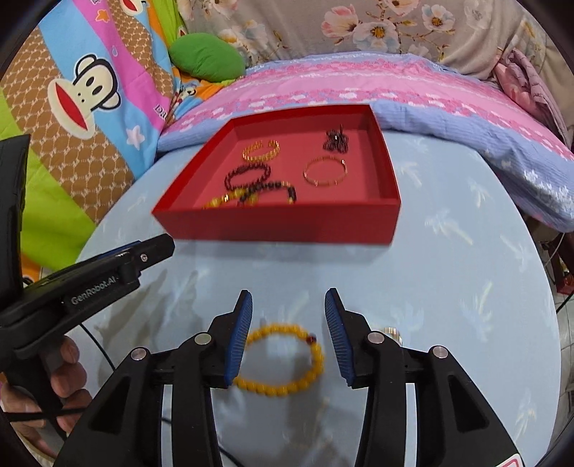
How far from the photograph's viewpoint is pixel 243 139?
37.4cm

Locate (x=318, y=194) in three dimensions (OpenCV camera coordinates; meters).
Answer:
(0.034, -0.052, 0.240)

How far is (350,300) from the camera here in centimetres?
16.1

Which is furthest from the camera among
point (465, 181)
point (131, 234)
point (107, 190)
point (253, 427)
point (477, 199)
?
point (107, 190)

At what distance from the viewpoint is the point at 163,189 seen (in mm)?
340

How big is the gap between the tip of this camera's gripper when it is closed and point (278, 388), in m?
0.07

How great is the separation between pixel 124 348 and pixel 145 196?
0.910ft

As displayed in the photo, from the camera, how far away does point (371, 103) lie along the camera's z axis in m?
0.30

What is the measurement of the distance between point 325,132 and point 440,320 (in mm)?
317

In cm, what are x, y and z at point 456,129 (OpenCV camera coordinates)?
(27.6, -18.3, 25.1)

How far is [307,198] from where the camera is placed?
239 millimetres

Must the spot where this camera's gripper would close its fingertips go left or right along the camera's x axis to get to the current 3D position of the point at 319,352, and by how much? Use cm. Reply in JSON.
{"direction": "right", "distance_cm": 2.0}

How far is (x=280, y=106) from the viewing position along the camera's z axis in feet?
1.25

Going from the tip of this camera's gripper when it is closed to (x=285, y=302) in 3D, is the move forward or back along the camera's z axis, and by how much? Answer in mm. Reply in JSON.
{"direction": "forward", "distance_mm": 42}

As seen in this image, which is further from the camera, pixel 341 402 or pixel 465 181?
pixel 465 181

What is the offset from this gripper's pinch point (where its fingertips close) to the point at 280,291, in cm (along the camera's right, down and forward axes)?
(-0.8, 0.4, 4.9)

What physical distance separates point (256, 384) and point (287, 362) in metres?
0.03

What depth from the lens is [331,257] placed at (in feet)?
0.62

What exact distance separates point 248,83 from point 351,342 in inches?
32.75

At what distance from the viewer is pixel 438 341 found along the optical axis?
0.12 meters

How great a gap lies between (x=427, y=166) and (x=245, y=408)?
1.055ft

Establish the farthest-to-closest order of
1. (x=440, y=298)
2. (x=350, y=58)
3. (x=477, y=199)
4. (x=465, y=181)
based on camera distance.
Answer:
1. (x=350, y=58)
2. (x=465, y=181)
3. (x=477, y=199)
4. (x=440, y=298)

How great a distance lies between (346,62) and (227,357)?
1.01 meters

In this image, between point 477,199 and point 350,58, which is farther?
point 350,58

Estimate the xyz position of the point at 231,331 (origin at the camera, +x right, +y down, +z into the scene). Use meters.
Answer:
(-0.024, 0.037, 0.085)

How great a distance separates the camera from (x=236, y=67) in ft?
2.30

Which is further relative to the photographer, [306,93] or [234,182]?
[306,93]
